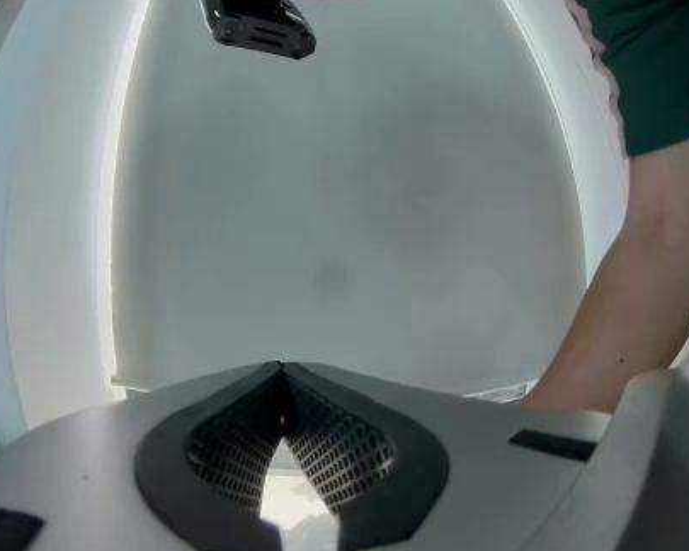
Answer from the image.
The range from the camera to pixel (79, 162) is 225 mm.
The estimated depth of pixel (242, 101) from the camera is 312 mm.
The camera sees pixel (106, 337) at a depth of 294 mm.
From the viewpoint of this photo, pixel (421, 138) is 343 mm away.
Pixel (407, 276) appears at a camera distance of 360 mm.
